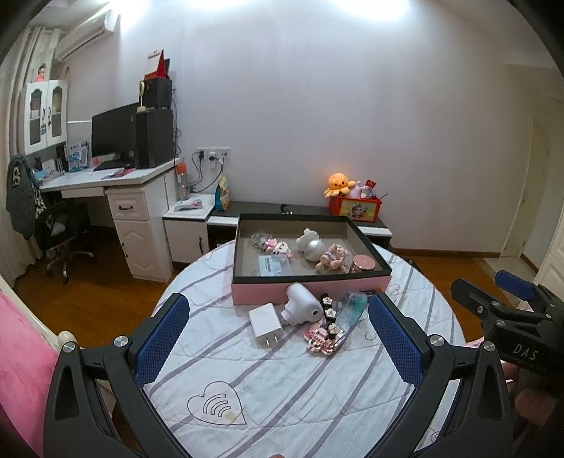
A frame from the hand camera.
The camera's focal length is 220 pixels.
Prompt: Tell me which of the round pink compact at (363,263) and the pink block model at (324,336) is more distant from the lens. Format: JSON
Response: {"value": "round pink compact"}

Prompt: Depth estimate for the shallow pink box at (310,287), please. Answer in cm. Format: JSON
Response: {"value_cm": 33.8}

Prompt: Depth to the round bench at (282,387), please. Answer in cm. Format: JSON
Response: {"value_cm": 21.7}

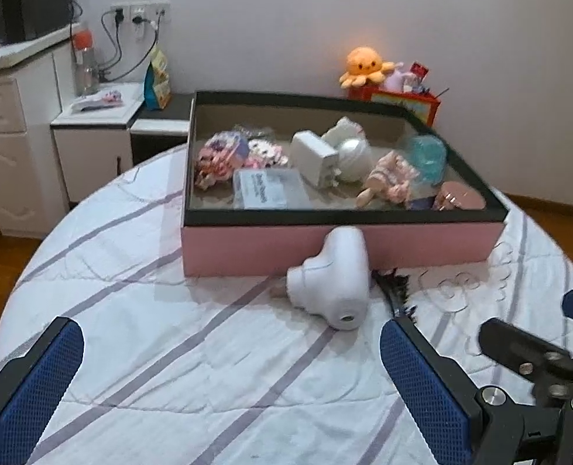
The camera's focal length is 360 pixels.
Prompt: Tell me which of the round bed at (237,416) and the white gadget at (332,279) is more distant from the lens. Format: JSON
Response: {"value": "white gadget"}

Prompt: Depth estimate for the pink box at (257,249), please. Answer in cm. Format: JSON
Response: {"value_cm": 25.0}

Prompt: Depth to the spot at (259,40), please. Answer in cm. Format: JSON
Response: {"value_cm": 126.6}

